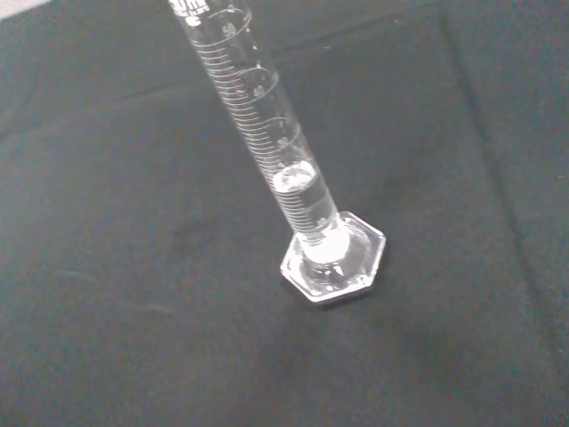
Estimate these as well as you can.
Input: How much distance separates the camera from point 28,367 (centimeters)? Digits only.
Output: 34.6
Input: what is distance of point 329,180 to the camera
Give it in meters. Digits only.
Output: 0.362
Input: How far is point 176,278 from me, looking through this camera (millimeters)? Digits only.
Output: 351
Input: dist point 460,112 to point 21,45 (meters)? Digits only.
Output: 0.623
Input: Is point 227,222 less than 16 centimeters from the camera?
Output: no
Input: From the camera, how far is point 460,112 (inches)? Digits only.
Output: 14.2
